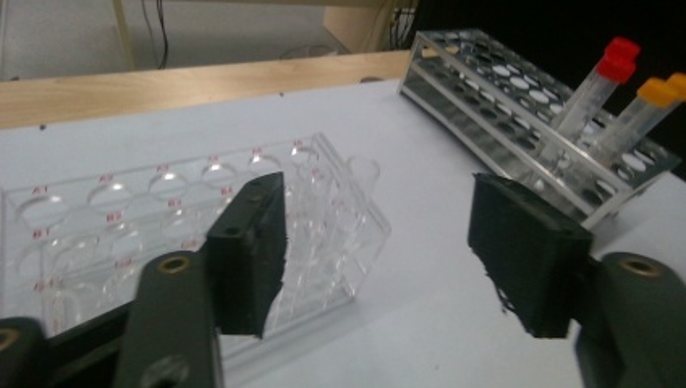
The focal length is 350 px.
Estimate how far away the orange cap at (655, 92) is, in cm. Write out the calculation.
Actual span ≈ 2.2 cm
Opposite edges: (645, 82), (668, 104)
Span in the image = √((668 - 645)² + (104 - 82)²) = 32 px
Distance = focal length × actual span / span in the image = 350 × 2.2 / 32 = 24.1 cm
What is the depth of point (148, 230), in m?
0.147
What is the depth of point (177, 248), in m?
0.144
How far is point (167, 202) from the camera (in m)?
0.158
